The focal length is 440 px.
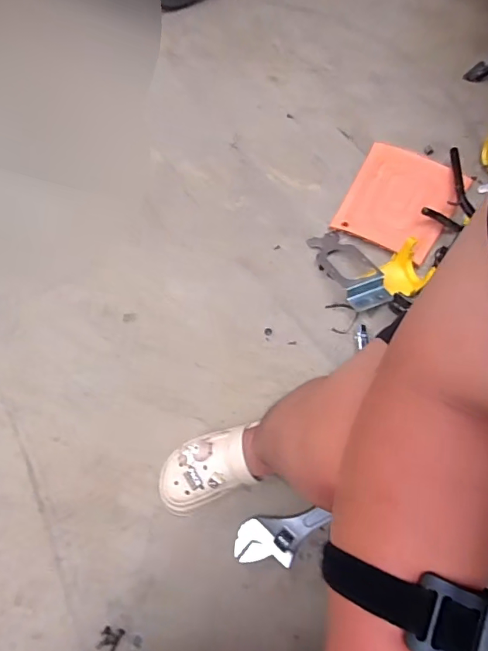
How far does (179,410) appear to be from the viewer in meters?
0.870

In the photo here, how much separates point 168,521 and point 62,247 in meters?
0.649

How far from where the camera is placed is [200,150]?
120.5 centimetres

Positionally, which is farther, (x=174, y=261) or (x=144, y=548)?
(x=174, y=261)

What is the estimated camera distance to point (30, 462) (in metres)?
0.830

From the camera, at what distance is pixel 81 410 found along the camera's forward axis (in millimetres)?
877

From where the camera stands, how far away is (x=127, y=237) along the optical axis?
106.8cm

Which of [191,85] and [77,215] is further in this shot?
[191,85]

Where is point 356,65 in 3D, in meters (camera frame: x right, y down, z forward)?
(0.346, -0.798, 1.366)

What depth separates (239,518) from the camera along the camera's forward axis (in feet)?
2.559

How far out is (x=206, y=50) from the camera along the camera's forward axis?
143.1 centimetres

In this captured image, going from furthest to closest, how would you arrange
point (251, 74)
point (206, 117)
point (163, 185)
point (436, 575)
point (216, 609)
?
1. point (251, 74)
2. point (206, 117)
3. point (163, 185)
4. point (216, 609)
5. point (436, 575)

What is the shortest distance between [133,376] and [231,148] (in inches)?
27.25

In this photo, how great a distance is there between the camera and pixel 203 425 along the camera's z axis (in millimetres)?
857

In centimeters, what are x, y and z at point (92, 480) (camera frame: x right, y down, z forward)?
(-27.9, 28.5, 81.8)

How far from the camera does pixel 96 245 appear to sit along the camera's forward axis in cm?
104.6

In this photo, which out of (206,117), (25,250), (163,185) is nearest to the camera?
(25,250)

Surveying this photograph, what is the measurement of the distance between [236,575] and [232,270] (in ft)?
2.038

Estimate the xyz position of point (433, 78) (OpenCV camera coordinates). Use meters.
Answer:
(0.583, -0.759, 1.368)

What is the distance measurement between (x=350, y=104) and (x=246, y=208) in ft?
1.632

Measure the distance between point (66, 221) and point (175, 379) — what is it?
19.15 inches

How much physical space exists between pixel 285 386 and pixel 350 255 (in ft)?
1.178

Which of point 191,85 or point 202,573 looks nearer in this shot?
point 202,573
